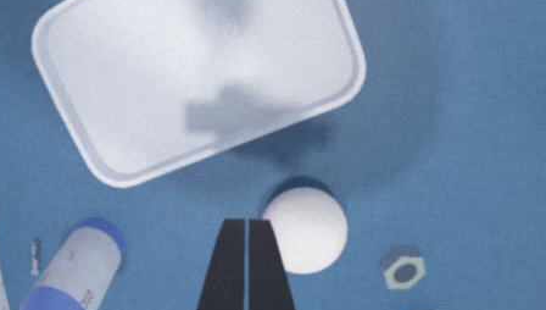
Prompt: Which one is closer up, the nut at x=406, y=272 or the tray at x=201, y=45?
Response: The tray, by the look of it.

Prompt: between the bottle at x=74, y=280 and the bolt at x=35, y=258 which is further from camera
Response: The bolt is the farther one.

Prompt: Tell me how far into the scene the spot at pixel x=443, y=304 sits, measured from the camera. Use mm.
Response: 319 millimeters or so.

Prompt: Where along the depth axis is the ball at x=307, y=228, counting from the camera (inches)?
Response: The camera is 8.6 inches from the ball at x=307, y=228.

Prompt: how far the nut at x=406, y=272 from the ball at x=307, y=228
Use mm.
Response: roughly 129 millimeters

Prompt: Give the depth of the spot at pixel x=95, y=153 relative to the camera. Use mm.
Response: Close to 244 millimeters.

